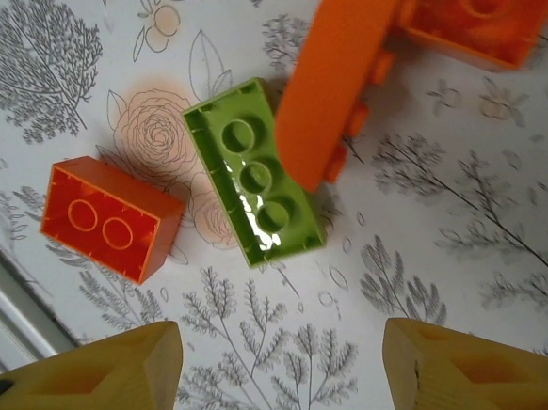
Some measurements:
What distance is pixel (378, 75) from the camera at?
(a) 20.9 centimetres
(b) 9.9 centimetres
(b)
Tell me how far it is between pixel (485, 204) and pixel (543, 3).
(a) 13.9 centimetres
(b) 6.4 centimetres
(b)
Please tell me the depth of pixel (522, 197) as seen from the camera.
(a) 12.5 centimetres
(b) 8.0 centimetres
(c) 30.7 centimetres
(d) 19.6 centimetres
(a)
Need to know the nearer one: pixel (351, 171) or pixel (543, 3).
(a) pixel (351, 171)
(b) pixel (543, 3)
(b)
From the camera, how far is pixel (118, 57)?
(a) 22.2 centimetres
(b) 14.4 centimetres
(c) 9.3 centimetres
(b)
